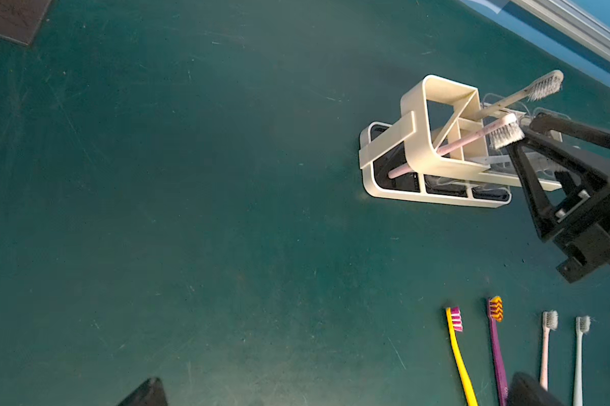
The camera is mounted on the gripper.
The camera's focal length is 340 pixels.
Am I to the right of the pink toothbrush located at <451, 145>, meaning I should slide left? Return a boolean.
False
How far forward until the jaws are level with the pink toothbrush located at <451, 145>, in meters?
The pink toothbrush located at <451, 145>: 0.201 meters.
